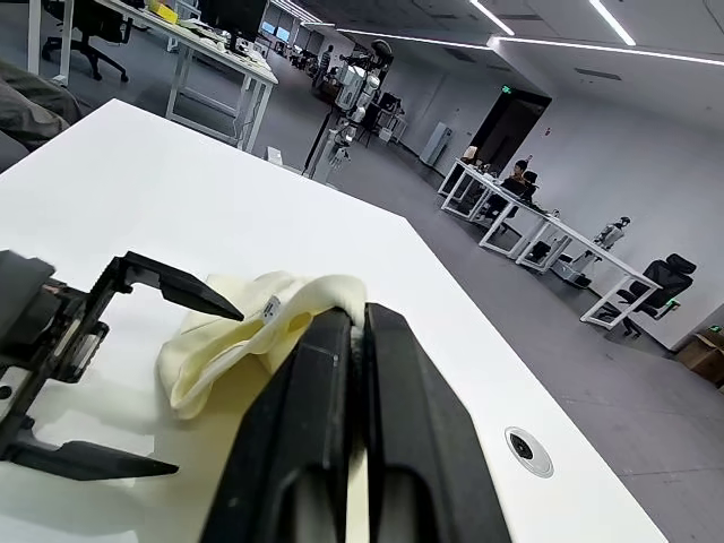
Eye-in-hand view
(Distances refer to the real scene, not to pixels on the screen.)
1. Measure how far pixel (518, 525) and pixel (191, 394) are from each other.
roughly 30.5 cm
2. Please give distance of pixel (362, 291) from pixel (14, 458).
roughly 20.3 cm
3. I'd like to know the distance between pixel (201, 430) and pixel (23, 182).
roughly 34.0 cm
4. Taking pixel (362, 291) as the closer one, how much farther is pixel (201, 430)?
roughly 14.6 cm
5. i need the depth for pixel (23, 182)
roughly 35.4 cm
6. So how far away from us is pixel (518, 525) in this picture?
roughly 31.3 cm
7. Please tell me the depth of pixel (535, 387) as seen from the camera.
roughly 52.5 cm
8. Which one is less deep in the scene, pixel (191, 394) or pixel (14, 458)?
pixel (14, 458)
